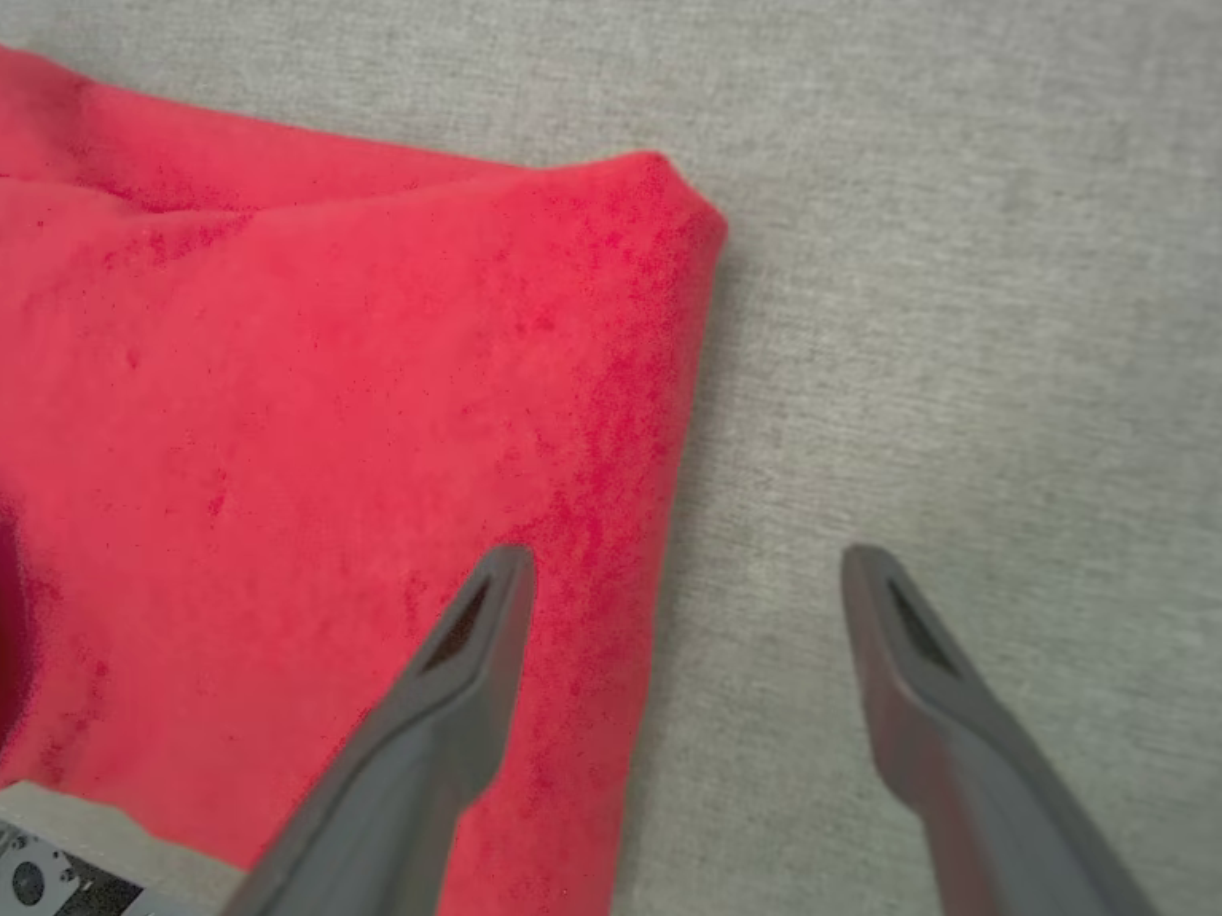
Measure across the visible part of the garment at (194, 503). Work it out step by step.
Real span: about 16.1 cm
Edges: (128, 817), (275, 123)
Span in the image = sqrt((275 - 128)^2 + (817 - 123)^2) = 709 px
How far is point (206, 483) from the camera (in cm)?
15.6
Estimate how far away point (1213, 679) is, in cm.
13.9
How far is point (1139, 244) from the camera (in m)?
0.143
